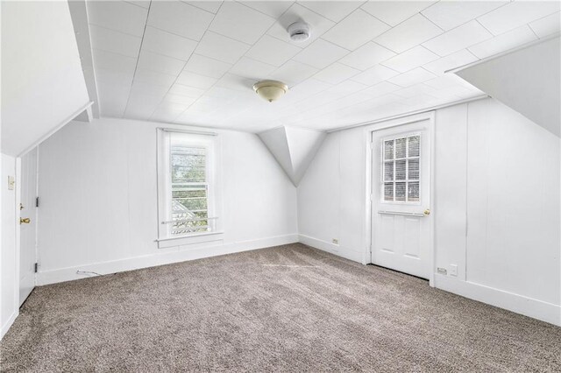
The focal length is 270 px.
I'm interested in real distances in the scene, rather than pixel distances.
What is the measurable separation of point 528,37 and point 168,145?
4.11 meters

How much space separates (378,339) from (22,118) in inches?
124

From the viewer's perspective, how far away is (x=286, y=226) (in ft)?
17.6

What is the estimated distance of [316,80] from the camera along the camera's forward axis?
2.42 metres

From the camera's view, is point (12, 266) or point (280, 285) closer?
point (12, 266)

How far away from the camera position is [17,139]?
2137mm

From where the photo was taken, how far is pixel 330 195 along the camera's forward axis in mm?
4730

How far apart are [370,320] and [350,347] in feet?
1.57

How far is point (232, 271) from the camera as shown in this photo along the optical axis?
12.3 ft

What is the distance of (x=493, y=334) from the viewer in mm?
2186

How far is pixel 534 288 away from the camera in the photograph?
245 centimetres

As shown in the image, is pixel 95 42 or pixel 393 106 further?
pixel 393 106

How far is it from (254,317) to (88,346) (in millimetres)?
1299

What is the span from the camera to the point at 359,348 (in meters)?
2.00

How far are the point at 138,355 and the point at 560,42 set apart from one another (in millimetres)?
3492

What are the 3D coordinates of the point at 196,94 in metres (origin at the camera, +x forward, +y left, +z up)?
(2.76, 0.87, 0.96)

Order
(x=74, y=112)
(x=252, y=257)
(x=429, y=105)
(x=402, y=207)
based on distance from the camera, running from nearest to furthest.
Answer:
1. (x=74, y=112)
2. (x=429, y=105)
3. (x=402, y=207)
4. (x=252, y=257)

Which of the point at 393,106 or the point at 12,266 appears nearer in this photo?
the point at 12,266

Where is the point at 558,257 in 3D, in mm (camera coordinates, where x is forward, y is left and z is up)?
(2332, -2439, -626)

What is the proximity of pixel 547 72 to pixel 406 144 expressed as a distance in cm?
185

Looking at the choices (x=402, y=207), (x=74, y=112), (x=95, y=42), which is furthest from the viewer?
(x=402, y=207)

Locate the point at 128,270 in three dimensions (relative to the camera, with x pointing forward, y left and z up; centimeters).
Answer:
(375, 214, -119)

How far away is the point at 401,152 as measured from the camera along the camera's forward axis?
147 inches
